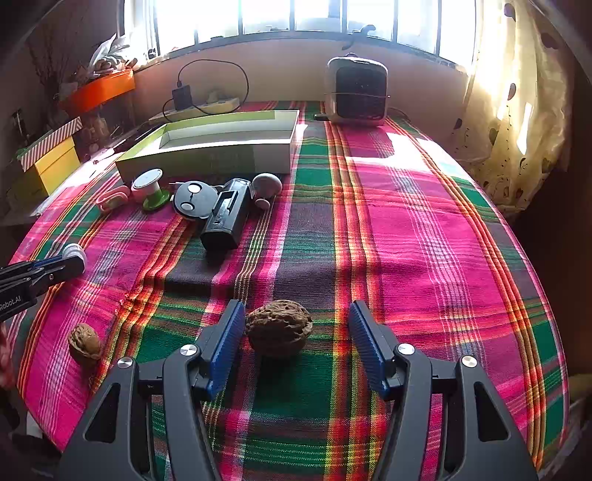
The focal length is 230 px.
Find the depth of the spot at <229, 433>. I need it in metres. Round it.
0.08 metres

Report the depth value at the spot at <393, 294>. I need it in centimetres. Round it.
13 centimetres

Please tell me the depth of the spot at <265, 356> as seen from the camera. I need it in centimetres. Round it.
11 centimetres

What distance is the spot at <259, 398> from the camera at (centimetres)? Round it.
9 centimetres

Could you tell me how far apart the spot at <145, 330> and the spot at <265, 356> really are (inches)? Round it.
3 inches

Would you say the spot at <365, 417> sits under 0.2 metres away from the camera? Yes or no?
yes

